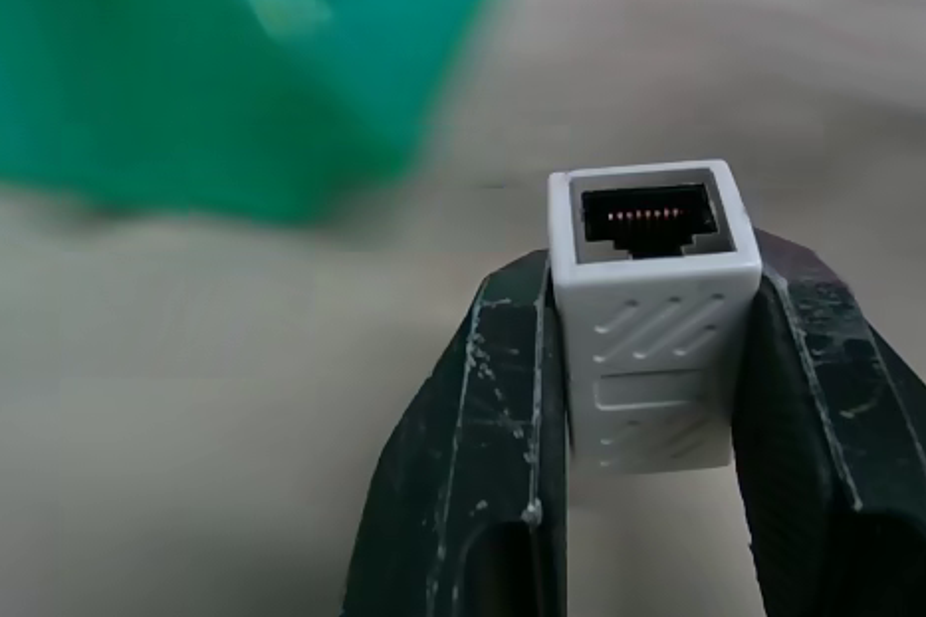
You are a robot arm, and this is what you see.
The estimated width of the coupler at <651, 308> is 1.9 cm.
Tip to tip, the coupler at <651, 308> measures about 3.5 cm.
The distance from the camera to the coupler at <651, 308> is 7.8 cm.
